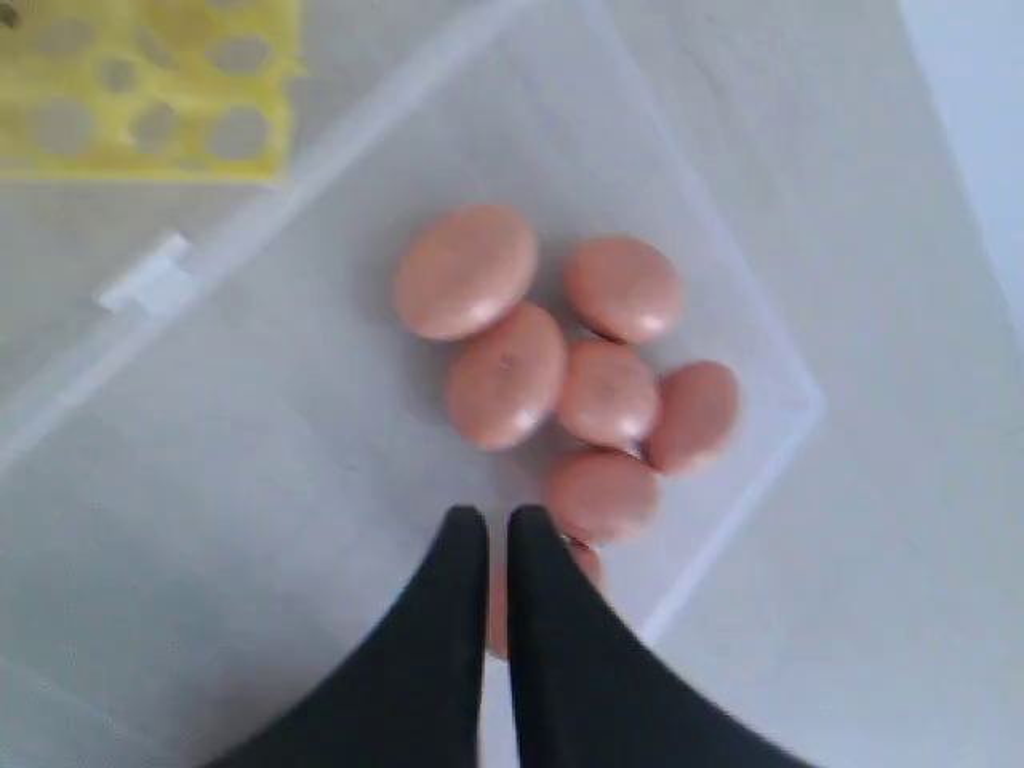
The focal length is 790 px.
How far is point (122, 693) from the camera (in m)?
0.269
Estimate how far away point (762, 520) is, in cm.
43.2
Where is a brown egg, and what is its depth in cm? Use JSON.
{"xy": [468, 271], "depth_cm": 26.8}
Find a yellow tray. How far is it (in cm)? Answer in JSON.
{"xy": [197, 55], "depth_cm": 24.5}
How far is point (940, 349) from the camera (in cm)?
50.0
